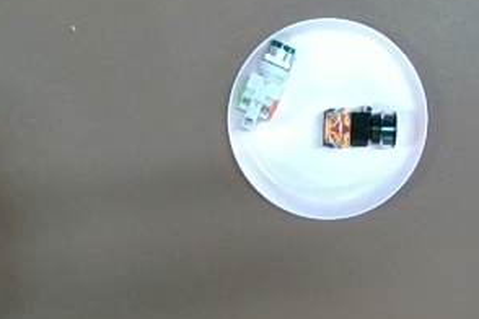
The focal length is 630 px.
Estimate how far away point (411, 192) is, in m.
0.61
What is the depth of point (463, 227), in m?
0.61
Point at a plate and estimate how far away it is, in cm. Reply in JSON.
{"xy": [323, 184], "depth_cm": 60.7}
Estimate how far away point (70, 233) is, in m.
0.62
